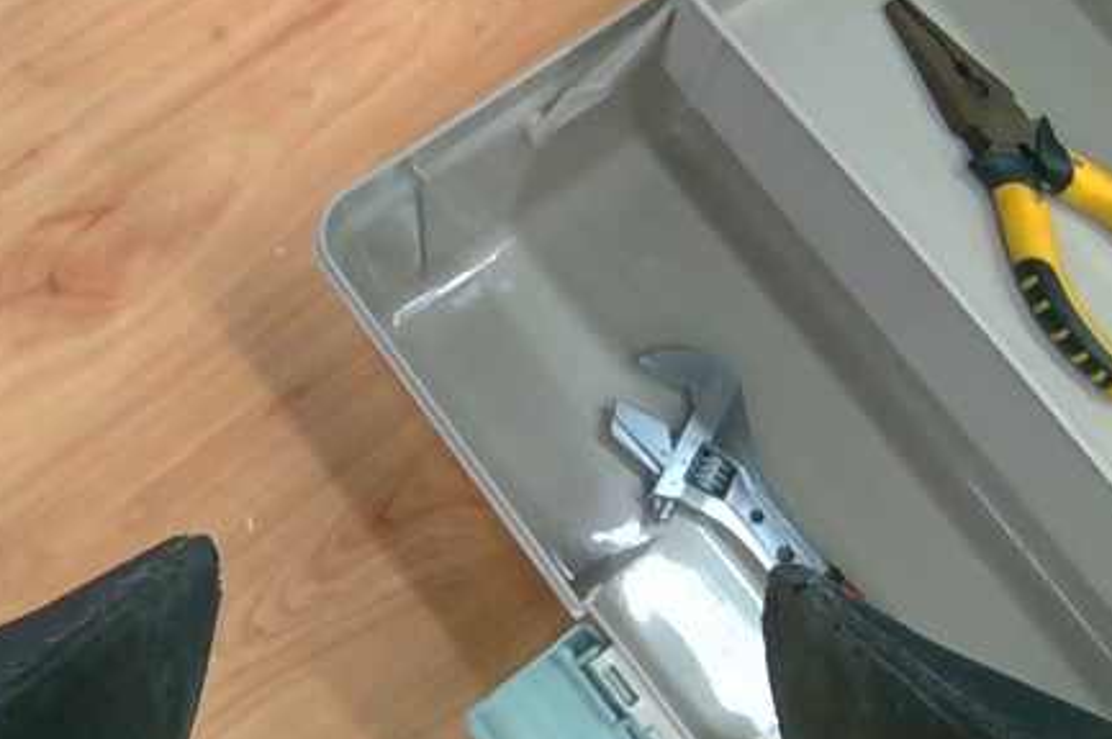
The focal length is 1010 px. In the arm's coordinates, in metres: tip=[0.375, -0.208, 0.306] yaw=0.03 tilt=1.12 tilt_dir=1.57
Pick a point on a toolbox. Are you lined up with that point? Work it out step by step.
Toolbox: at (517, 229)
Going straight down, the gripper lands at: (454, 649)
Gap right in the picture ≈ 0.024 m
Gap up in the picture ≈ 0.189 m
Picture right, in the arm's axes = (cos(yaw), sin(yaw)) = (cos(0.03), sin(0.03)) = (1.000, 0.030)
Picture up, in the arm's axes = (-sin(yaw), cos(yaw)) = (-0.030, 1.000)
Move = gap right · picture right + gap up · picture up = 0.024 · (1.000, 0.030) + 0.189 · (-0.030, 1.000) = (0.018, 0.190) m
Goal = tip + move = (0.375, -0.208) + (0.018, 0.190) = (0.393, -0.018) m
Distance to move = √(0.018² + 0.190²) = 0.191 m
Lined up (within 0.02 m)? 0.191 ≥ 0.02, so no
